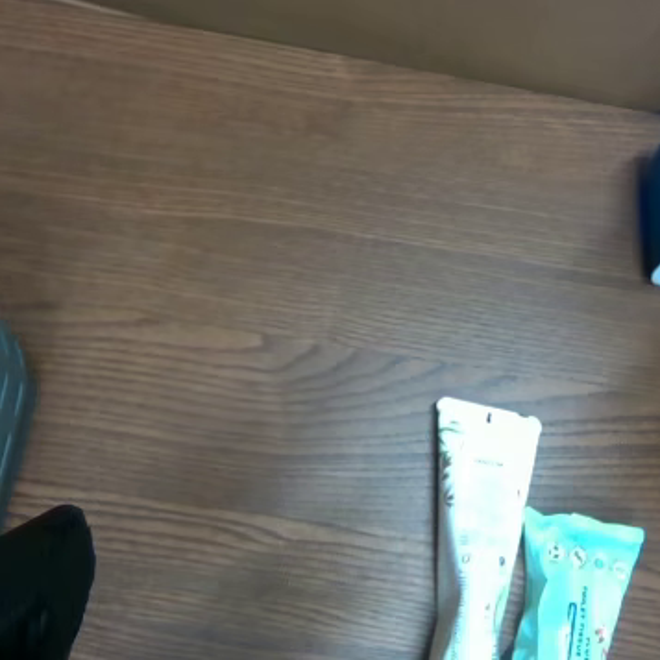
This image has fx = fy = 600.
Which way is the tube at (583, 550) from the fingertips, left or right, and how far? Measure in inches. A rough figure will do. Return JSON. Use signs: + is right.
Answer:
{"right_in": 5}
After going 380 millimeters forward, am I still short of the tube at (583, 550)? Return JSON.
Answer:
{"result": false}
